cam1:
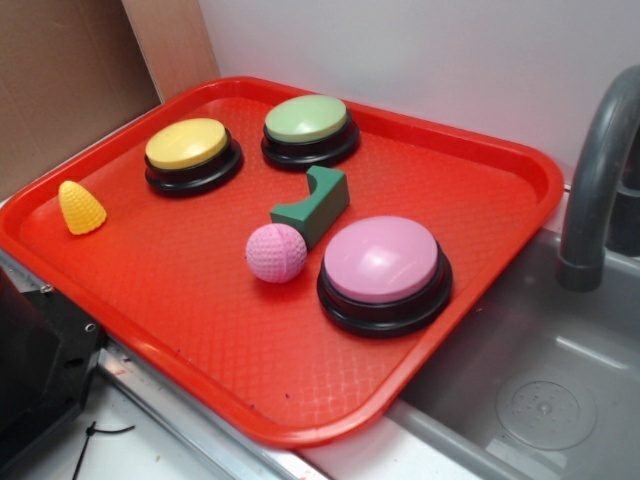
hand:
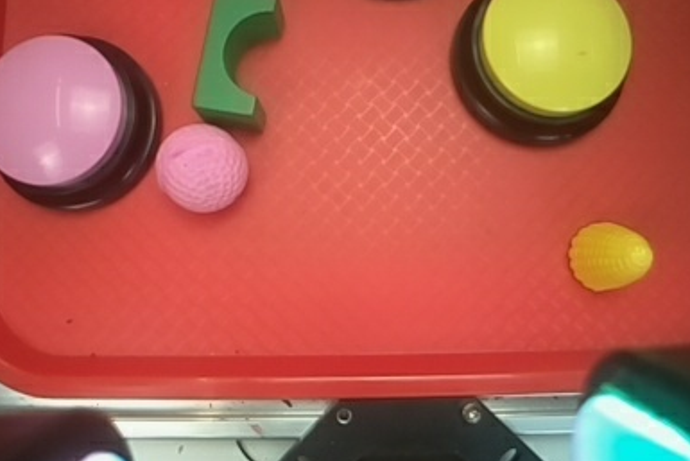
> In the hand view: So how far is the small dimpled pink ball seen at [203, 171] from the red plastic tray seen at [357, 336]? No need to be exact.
11 cm
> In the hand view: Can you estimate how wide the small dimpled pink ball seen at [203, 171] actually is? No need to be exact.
4 cm
